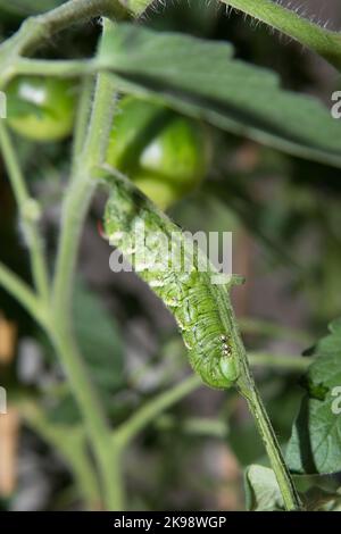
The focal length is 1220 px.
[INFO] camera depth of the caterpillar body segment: 36cm
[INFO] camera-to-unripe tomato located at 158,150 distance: 47cm
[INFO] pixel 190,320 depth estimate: 36cm
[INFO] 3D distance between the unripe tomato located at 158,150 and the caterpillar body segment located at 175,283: 12cm
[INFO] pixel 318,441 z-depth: 37cm
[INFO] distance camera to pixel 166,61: 36cm
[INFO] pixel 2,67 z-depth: 37cm
